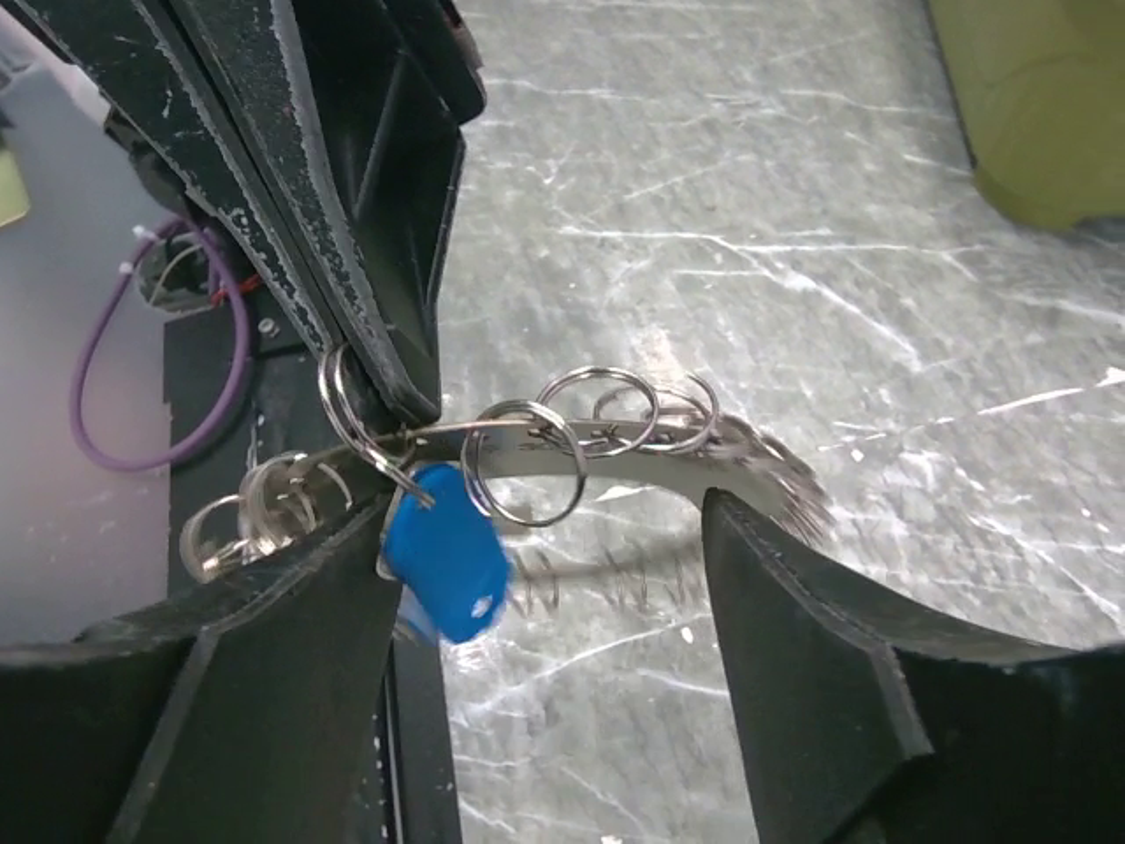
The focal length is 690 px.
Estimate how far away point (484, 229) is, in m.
0.491
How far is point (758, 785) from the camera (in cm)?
10.5
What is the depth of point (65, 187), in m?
0.546
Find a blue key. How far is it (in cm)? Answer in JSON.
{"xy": [443, 554], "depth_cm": 12.4}
